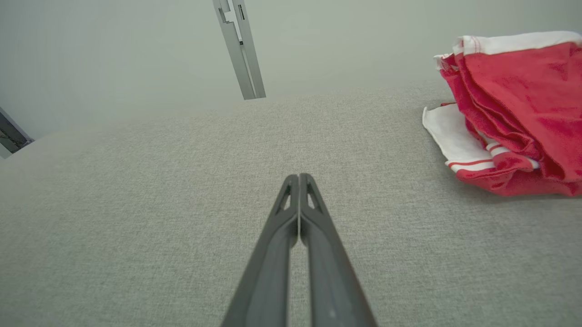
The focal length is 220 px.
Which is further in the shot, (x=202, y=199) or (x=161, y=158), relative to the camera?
(x=161, y=158)

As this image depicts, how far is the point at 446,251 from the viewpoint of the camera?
0.527 ft

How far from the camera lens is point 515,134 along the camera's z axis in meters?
0.164

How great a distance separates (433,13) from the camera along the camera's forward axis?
1.861 feet

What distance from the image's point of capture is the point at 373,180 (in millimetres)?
217

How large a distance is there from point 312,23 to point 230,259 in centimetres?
62.9

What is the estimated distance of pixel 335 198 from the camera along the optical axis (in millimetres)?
207

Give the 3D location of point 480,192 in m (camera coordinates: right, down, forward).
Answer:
(0.167, 0.027, 0.190)

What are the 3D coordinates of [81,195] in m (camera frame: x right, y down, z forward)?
(-0.255, 0.042, 0.271)

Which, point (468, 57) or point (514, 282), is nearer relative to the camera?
point (514, 282)

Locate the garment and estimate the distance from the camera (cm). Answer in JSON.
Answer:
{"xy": [519, 109], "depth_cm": 17.7}

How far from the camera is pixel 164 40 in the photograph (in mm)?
656

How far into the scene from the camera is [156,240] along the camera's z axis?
0.204 meters

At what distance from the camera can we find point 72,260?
0.667 feet

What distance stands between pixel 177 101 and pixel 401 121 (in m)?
0.744

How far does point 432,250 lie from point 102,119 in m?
1.091

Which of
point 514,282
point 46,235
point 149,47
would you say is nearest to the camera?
point 514,282

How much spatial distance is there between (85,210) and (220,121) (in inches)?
8.15
